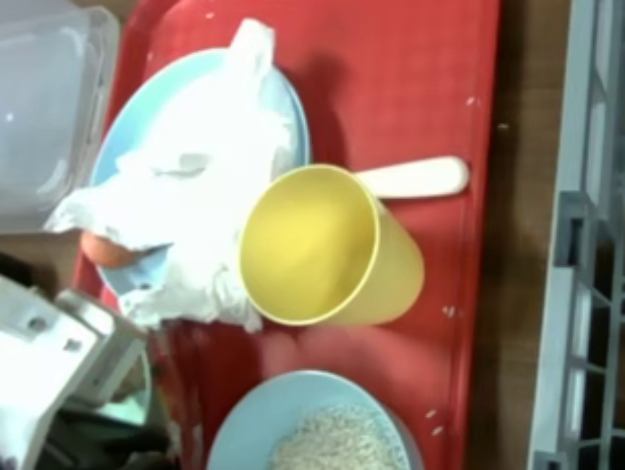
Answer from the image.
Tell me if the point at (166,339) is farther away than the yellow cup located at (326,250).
Yes.
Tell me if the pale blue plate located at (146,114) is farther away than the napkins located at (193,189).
Yes.
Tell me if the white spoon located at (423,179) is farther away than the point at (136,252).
No.
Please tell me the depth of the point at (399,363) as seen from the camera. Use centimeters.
Roughly 35.9 centimeters.
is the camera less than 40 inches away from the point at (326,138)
Yes.
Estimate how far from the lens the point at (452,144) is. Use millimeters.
Roughly 372 millimeters.
